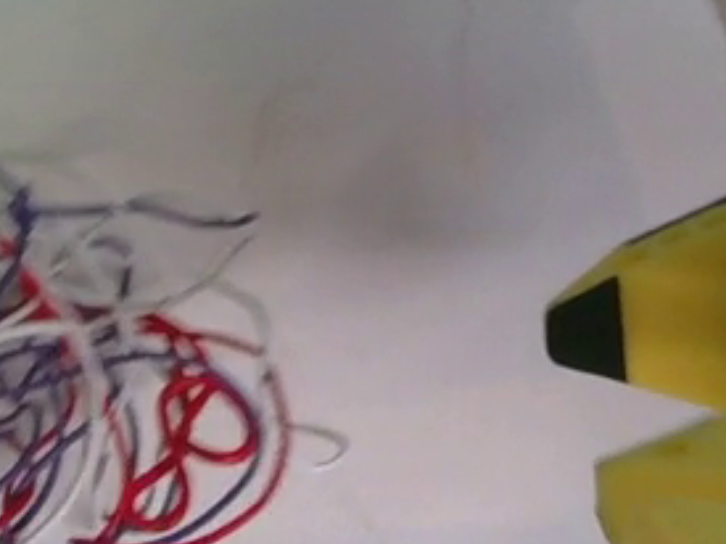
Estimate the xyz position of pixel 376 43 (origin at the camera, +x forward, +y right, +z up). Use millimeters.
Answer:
(373, 5, 83)

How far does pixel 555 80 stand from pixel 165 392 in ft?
0.890

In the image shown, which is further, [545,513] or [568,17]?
[568,17]

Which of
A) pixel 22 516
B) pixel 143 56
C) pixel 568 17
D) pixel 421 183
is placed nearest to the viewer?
pixel 22 516

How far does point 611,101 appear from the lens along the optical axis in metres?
0.500

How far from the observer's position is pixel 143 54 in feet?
0.946

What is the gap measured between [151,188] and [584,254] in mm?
223

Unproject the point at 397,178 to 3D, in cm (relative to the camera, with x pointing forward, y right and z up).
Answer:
(36.4, 1.1, 3.3)

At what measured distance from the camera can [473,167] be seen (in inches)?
15.78

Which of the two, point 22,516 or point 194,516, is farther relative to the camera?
point 194,516

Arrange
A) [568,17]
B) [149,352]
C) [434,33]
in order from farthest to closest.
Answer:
[568,17] > [434,33] > [149,352]

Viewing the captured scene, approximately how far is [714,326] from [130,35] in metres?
0.173

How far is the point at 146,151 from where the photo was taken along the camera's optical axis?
0.924ft

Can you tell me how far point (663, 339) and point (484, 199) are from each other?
0.443 ft

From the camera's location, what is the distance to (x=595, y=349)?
27.9 centimetres

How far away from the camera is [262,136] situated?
0.318 m

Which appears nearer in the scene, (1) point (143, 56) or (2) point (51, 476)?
(2) point (51, 476)

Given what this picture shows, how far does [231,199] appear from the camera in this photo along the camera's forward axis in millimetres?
301

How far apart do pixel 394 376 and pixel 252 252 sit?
0.219ft

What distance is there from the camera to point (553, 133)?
45.2 centimetres

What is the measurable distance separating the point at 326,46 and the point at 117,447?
0.539 feet

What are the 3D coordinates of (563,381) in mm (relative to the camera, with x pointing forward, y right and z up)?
(411, 74, -40)

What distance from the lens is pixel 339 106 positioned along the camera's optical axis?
0.349 m
